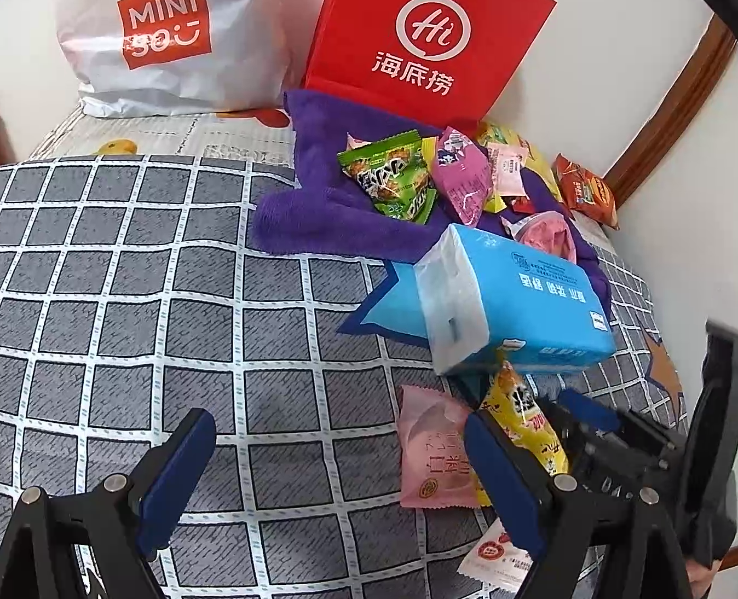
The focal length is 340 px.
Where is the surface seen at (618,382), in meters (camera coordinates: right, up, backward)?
(0.281, -0.085, -0.290)

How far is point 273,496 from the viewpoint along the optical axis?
0.130 m

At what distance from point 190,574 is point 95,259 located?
0.618 feet

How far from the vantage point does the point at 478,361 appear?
0.624 feet

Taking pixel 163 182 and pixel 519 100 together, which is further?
pixel 519 100

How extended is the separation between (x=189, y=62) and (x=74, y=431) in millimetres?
319

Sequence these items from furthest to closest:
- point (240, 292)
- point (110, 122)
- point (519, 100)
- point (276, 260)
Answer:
1. point (519, 100)
2. point (110, 122)
3. point (276, 260)
4. point (240, 292)

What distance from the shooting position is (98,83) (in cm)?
20.5

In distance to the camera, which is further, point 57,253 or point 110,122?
point 110,122

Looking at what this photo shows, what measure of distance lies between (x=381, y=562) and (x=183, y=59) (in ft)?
1.353

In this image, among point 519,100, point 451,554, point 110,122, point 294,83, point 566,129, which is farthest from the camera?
point 566,129

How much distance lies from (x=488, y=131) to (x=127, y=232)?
0.460 metres

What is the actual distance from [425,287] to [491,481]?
0.163 metres

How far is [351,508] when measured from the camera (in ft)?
0.458

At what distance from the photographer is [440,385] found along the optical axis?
0.204 metres

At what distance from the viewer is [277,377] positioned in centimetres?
16.7

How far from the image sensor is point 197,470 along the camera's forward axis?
0.082 metres

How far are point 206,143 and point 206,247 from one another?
5.49 inches

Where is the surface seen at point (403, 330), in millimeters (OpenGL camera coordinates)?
(22, -20, -216)

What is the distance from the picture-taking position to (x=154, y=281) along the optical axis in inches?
6.60

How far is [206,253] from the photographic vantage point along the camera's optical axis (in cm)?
18.9

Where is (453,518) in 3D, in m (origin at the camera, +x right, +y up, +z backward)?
(0.049, -0.118, -0.152)

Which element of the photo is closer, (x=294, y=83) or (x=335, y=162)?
(x=335, y=162)
